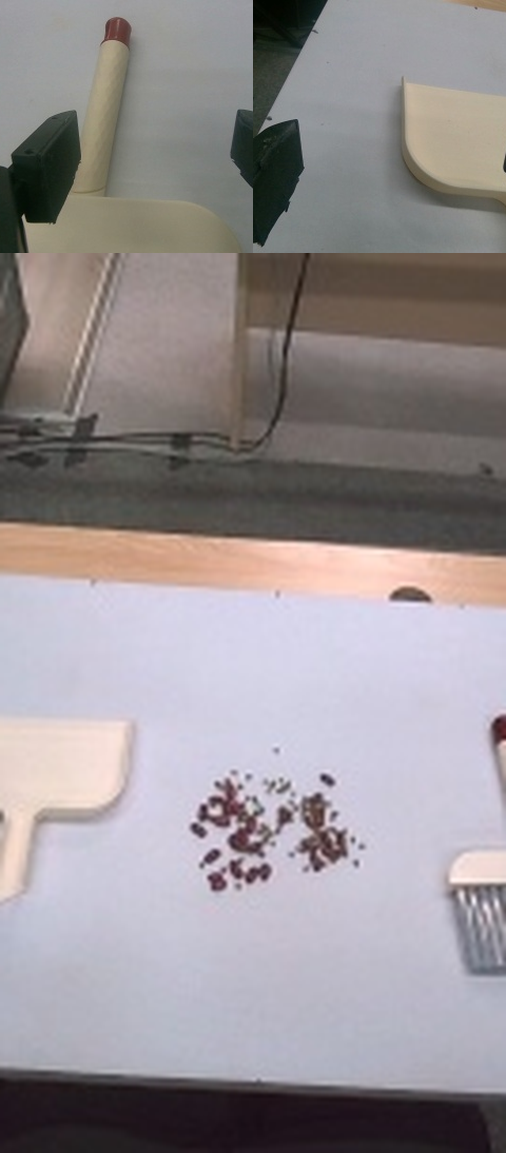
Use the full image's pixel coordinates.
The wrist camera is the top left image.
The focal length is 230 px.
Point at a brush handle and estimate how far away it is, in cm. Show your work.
Position in the image: (107, 111)
Edges: (89, 104), (119, 110)
Size in the image = √((119 − 89)² + (110 − 104)²) = 31 px
Real size ≈ 2.1 cm
Distance from the camera = focal length × real size / size in the image = 230 × 2.1 / 31 = 15.6 cm
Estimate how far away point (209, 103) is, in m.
0.161
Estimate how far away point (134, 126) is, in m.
0.161
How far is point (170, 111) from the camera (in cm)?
16.2
